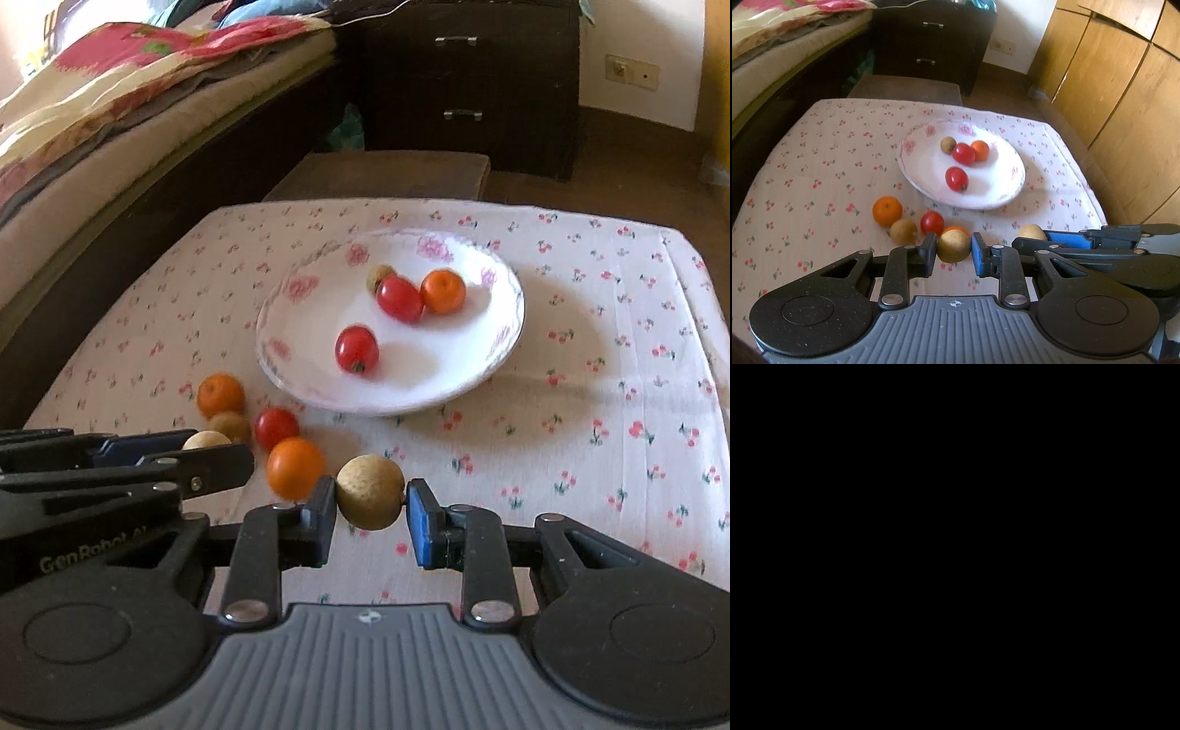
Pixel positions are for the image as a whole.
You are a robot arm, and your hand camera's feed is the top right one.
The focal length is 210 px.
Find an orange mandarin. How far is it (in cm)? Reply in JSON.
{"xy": [886, 210], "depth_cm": 21.5}
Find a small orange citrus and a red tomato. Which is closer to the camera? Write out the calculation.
Small orange citrus: at (980, 150), depth ≈ 31.6 cm
Red tomato: at (932, 222), depth ≈ 22.3 cm
Compare the depths: 22.3 < 31.6
Closer: red tomato
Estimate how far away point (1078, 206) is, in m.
0.32
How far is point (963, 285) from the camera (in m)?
0.21
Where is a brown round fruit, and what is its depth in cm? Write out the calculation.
Position in the image: (903, 231)
Endpoints: (888, 233), (917, 230)
Size in pixels = √((917 - 888)² + (233 - 230)²) = 29 px
True size ≈ 3.1 cm
Distance = focal length · true size / size in pixels = 210 · 3.1 / 29 = 22.4 cm
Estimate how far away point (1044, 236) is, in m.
0.18
